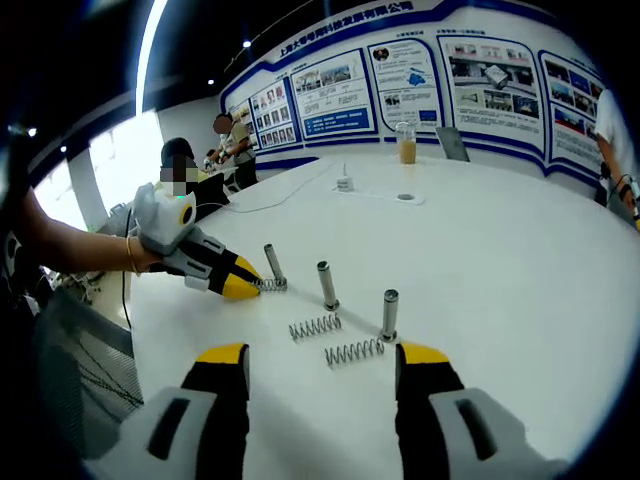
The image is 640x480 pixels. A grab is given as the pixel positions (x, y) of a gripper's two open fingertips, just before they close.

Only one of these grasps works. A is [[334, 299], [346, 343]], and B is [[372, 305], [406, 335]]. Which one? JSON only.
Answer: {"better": "B", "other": "misses"}

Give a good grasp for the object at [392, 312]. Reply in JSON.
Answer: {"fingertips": [[367, 308], [413, 330]]}

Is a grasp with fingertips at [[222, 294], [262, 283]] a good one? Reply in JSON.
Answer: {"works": false, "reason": "misses"}

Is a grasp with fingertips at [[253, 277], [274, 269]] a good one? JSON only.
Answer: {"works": false, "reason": "finger_hits_object"}

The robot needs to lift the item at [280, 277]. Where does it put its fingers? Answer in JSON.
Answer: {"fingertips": [[263, 271], [287, 262]]}

